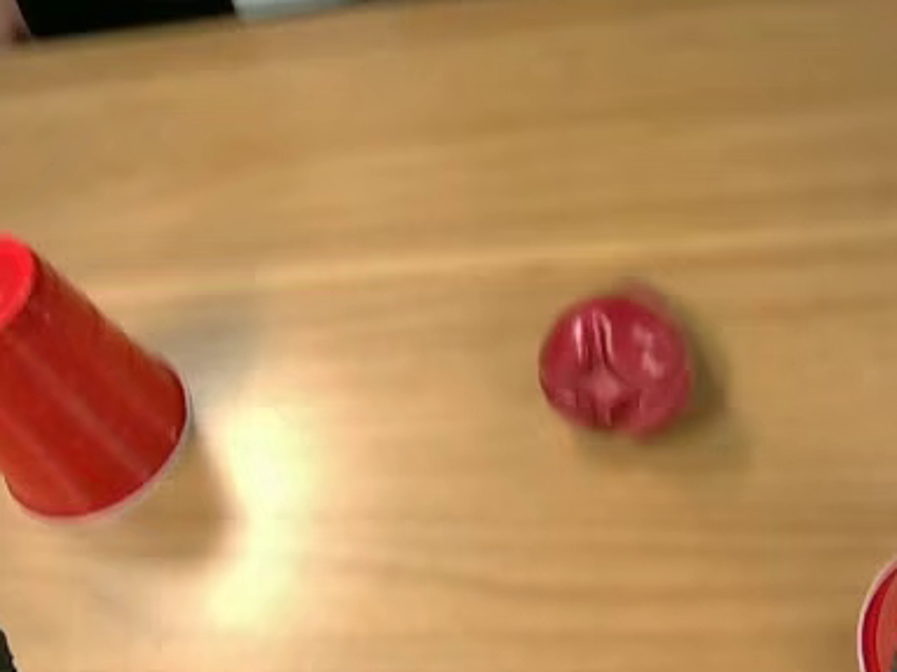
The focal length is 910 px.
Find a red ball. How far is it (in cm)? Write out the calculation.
Pixel: (614, 357)
Edges: (539, 365), (692, 365)
Span in the image = 692 - 539 = 153 px
Physical span ≈ 6.1 cm
Depth = focal length · physical span / span in the image = 910 · 6.1 / 153 = 36.3 cm
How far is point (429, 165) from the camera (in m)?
0.515
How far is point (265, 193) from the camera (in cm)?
52.6
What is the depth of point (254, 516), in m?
0.406
